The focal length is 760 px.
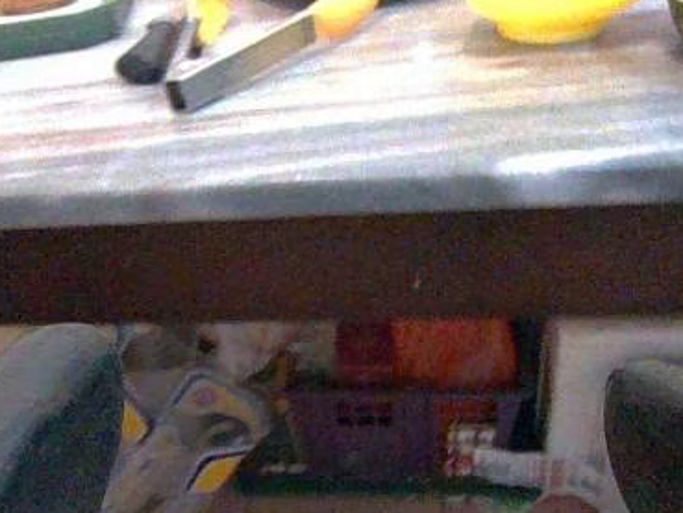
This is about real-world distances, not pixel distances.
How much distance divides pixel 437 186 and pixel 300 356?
2.496ft

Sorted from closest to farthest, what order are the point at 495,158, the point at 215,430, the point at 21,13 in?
the point at 495,158, the point at 21,13, the point at 215,430

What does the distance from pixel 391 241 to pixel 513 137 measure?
0.065 meters

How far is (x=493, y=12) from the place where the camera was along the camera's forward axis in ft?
1.340

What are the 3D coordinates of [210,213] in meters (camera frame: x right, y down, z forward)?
(-0.053, -0.017, 0.306)

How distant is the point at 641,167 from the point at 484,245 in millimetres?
65

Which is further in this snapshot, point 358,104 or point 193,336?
point 193,336

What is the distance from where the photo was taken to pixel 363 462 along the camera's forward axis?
1057 mm

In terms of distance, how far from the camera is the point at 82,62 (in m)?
0.460

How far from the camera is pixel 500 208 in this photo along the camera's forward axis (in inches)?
11.56

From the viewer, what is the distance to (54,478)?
7.2 cm

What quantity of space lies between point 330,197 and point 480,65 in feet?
0.449

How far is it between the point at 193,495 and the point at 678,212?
0.754 m

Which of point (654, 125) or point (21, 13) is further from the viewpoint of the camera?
point (21, 13)

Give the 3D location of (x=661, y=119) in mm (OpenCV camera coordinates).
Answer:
(130, -55, 313)

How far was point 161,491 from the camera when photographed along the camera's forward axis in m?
0.881

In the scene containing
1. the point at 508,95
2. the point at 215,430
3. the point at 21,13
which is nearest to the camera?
the point at 508,95

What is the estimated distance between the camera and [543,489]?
1.034 meters

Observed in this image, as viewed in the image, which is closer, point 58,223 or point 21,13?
point 58,223

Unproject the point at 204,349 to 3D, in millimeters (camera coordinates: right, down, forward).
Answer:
(-169, 115, 925)

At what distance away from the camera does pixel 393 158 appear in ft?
1.001

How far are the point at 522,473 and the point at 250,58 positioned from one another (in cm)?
81.2

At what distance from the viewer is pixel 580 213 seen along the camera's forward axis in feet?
0.973
